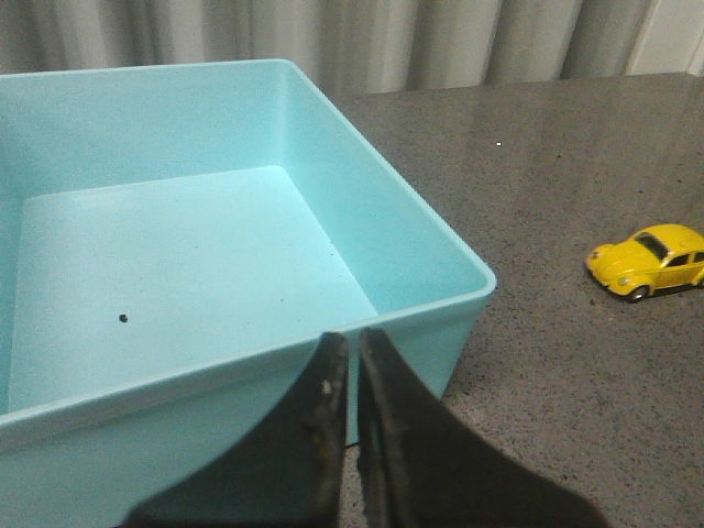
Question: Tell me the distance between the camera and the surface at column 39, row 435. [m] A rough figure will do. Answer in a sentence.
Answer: Its depth is about 0.18 m.

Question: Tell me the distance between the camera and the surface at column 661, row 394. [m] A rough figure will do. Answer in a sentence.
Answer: Its depth is about 0.35 m.

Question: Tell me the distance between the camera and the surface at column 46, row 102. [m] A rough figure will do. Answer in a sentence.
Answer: Its depth is about 0.41 m.

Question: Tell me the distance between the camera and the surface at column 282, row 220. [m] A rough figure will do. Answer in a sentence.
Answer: Its depth is about 0.44 m.

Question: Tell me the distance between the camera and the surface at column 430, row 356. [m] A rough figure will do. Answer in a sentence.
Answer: Its depth is about 0.26 m.

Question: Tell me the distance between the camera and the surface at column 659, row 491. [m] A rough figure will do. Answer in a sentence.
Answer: Its depth is about 0.29 m.

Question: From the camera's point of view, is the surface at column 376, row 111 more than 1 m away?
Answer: No

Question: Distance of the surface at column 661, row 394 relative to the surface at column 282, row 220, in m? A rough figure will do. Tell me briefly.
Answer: 0.29 m

